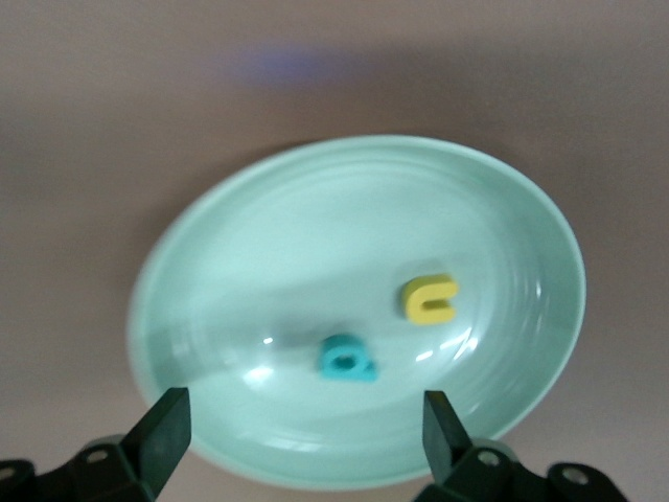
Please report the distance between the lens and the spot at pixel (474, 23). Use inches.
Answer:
Close to 5.6 inches.
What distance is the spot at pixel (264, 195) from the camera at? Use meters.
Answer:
Approximately 0.157 meters.
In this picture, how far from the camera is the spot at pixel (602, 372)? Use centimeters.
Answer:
24.2 centimeters or so.
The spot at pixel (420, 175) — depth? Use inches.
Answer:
Roughly 6.4 inches.
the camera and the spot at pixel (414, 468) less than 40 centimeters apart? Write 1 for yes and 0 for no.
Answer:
1
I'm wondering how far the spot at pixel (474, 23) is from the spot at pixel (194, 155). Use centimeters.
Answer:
Close to 11.4 centimeters.
